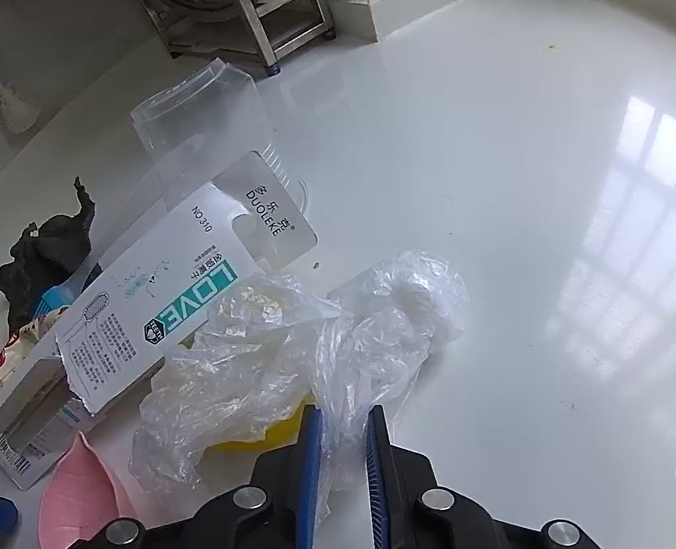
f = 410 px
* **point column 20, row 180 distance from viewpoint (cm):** 37.0
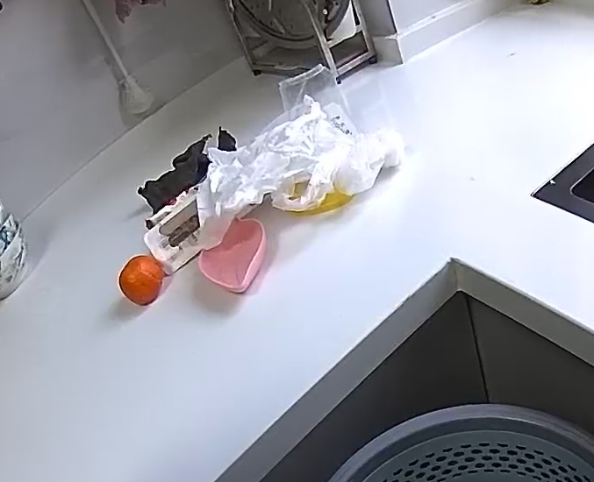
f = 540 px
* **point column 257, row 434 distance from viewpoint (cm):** 34.7
